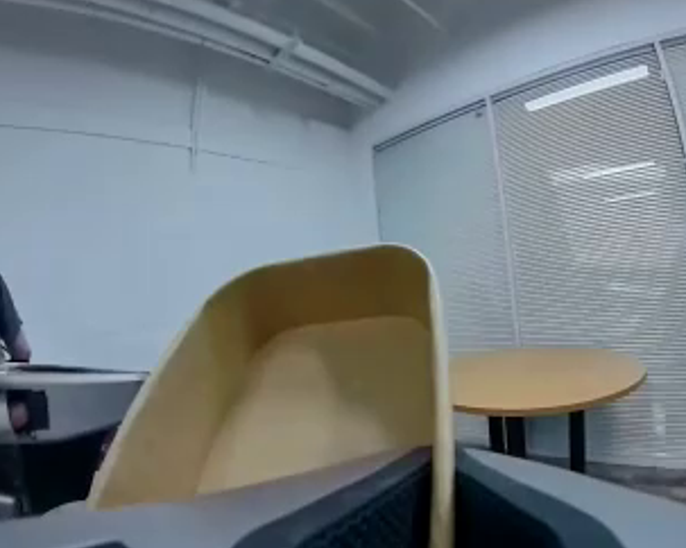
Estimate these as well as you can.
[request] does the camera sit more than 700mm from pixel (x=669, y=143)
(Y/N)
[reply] Y.
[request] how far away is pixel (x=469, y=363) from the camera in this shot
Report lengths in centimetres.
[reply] 156.2cm.
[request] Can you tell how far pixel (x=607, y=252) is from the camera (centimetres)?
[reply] 147.6cm.
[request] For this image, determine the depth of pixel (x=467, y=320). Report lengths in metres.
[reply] 2.185m.
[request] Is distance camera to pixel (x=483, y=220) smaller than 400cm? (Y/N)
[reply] Y.
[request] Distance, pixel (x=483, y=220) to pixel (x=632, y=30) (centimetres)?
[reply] 153.2cm.
